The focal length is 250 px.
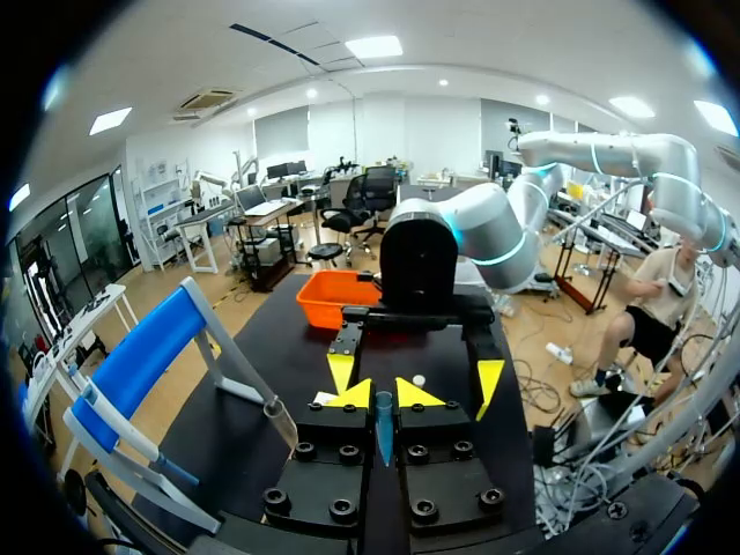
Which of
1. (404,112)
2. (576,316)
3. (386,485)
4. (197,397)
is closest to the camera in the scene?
(386,485)

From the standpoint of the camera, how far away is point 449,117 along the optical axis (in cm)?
390.4

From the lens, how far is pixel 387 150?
4.418 meters

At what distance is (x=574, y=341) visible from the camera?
1453mm

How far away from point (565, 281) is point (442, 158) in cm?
357.5

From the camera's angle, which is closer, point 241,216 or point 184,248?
point 241,216

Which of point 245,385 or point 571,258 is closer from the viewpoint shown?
point 245,385

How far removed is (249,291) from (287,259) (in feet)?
2.019

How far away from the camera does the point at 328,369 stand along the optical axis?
49.1cm

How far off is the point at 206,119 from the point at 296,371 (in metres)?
5.224

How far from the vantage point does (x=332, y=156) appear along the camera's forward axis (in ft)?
15.865

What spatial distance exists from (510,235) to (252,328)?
0.632 m

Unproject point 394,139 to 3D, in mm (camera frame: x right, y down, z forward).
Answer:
(253, -3016, 4274)

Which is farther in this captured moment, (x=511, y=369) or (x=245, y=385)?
(x=511, y=369)

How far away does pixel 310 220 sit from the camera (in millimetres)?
4189

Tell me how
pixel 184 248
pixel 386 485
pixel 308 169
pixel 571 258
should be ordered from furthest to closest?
pixel 308 169 → pixel 184 248 → pixel 571 258 → pixel 386 485

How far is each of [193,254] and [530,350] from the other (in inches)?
184.64

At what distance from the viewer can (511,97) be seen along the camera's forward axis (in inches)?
121.26

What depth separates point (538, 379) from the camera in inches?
48.24

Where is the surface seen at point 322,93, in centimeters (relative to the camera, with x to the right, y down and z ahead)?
(-114.2, -372.8, 345.0)

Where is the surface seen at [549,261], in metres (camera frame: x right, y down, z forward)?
(2.176, -0.358, 2.647)

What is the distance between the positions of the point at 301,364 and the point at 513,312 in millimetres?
1820

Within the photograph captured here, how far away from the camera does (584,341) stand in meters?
1.429
